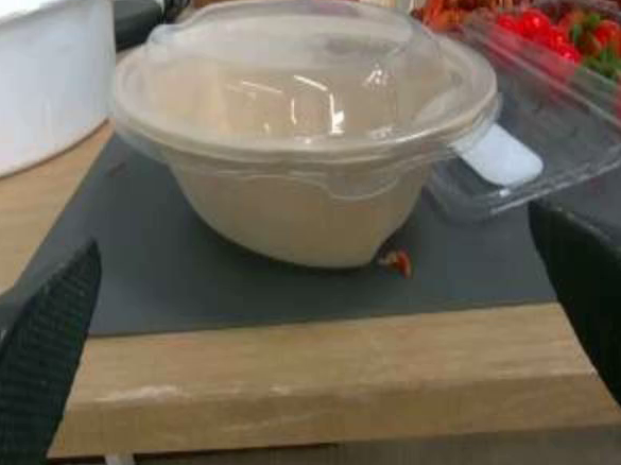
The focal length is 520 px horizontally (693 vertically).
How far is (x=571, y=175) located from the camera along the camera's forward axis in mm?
287

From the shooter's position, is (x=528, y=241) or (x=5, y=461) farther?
(x=528, y=241)

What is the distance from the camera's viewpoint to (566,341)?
0.217m

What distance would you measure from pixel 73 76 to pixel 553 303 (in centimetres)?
34.3

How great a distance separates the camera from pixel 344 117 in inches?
10.33

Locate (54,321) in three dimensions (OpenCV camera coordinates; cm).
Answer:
(-4.6, 1.2, 9.1)

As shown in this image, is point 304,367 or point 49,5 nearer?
point 304,367

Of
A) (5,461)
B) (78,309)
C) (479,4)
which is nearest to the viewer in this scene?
(5,461)

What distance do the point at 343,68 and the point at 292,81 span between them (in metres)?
0.031

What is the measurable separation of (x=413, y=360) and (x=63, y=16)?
301mm

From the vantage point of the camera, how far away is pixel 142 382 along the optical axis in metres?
0.221

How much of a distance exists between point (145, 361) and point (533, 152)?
0.232 metres

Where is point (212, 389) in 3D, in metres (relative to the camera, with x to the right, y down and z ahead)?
(-0.041, 0.049, 0.216)

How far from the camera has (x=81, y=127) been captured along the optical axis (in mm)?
405

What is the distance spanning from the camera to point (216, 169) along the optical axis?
0.203 meters

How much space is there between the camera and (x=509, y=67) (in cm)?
38.1

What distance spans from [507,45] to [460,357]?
237 millimetres

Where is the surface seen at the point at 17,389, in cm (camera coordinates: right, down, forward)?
(-4.6, 1.9, 7.9)

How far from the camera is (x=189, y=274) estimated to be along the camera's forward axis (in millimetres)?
270

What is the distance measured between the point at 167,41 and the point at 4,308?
0.779ft

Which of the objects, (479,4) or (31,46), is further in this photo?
(479,4)

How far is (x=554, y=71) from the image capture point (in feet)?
1.147

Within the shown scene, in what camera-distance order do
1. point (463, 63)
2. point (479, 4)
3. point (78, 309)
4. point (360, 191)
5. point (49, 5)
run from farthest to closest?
1. point (479, 4)
2. point (49, 5)
3. point (463, 63)
4. point (360, 191)
5. point (78, 309)
